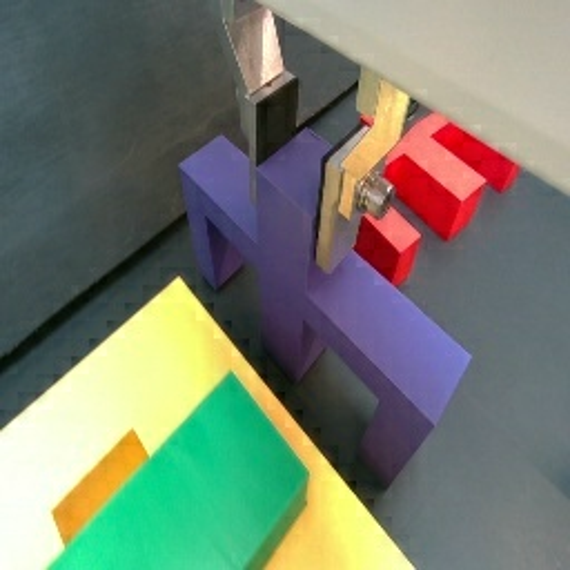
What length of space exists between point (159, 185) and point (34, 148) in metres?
0.076

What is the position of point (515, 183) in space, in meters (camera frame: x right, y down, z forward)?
(0.202, -0.066, 0.294)

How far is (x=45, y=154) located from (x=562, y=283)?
13.76 inches

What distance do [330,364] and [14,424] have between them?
0.156 metres

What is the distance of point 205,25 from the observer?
272 millimetres

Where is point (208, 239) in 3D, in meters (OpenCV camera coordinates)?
(-0.046, -0.024, 0.227)

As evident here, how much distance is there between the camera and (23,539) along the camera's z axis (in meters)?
0.118

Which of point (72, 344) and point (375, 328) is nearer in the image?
point (375, 328)

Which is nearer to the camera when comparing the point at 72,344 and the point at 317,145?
the point at 317,145

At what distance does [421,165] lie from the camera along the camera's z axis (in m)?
0.256

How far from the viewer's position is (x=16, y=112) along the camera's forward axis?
0.679ft

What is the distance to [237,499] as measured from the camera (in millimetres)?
99

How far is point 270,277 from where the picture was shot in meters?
0.182

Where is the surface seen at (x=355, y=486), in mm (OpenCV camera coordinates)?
(40, 78, 180)

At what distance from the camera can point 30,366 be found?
21.2cm

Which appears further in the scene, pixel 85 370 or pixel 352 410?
pixel 352 410

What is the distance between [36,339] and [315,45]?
297 millimetres

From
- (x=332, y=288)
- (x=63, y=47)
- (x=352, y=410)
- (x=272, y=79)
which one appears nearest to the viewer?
(x=272, y=79)

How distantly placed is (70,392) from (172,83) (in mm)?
186

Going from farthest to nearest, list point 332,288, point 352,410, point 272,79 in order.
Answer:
point 352,410 → point 332,288 → point 272,79

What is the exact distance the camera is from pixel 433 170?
254mm

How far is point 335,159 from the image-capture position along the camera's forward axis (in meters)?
0.119

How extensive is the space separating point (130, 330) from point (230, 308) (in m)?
0.083
